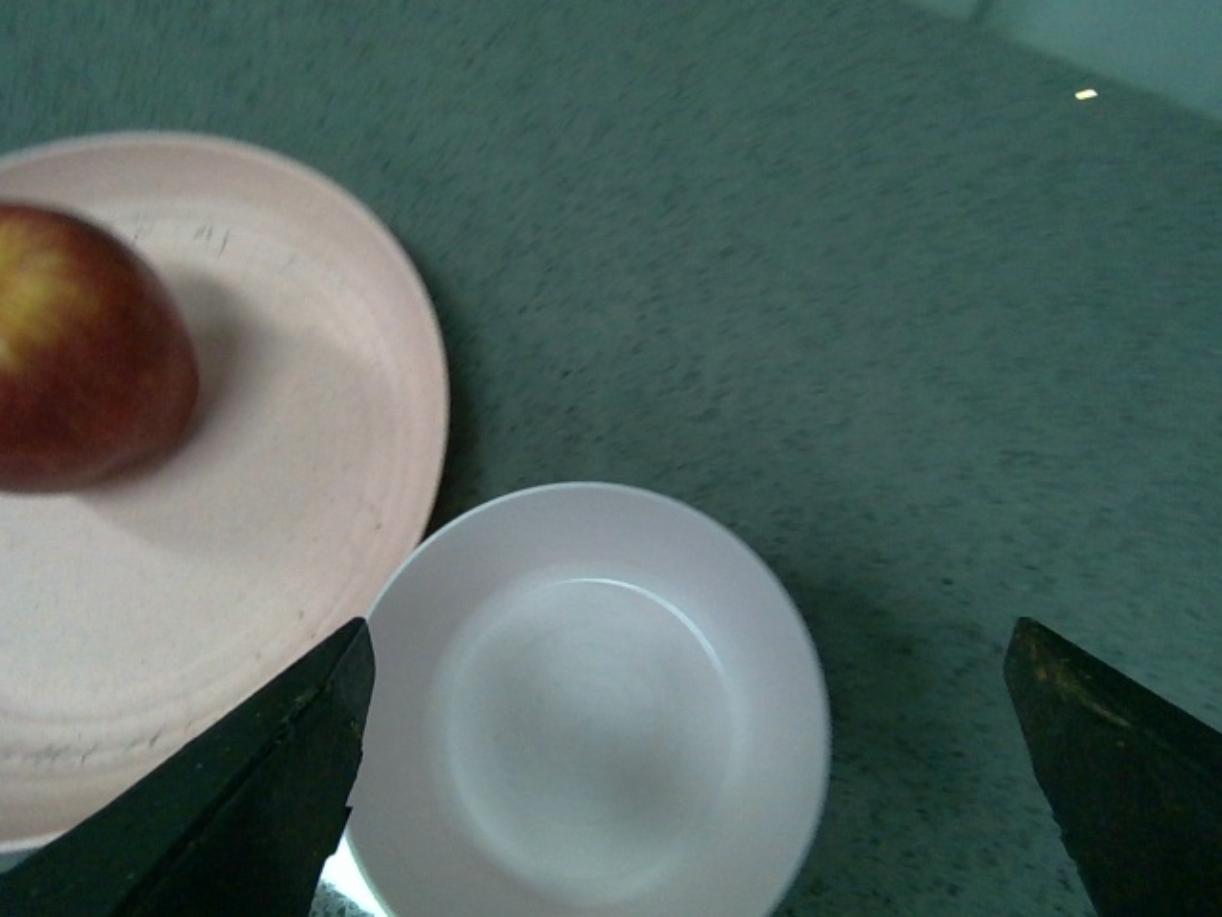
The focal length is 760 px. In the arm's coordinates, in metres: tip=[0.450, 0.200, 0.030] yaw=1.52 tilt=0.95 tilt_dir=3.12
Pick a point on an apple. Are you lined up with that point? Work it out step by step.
Apple: at (100, 367)
Going straight down, the gripper lands at: (646, 731)
Error right in the picture: about -0.143 m
Error up in the picture: about 0.082 m
Picture right, in the arm's axes = (cos(yaw), sin(yaw)) = (cos(1.52), sin(1.52)) = (0.051, 0.999)
Picture up, in the arm's axes = (-sin(yaw), cos(yaw)) = (-0.999, 0.051)
Move = error right * picture right + error up * picture up = -0.143 * (0.051, 0.999) + 0.082 * (-0.999, 0.051) = (-0.089, -0.139) m
Goal = tip + move = (0.450, 0.200) + (-0.089, -0.139) = (0.361, 0.061) m
Distance to move = sqrt((-0.089)^2 + (-0.139)^2) = 0.165 m
Lined up (within 0.02 m)? 0.165 >= 0.02, so no
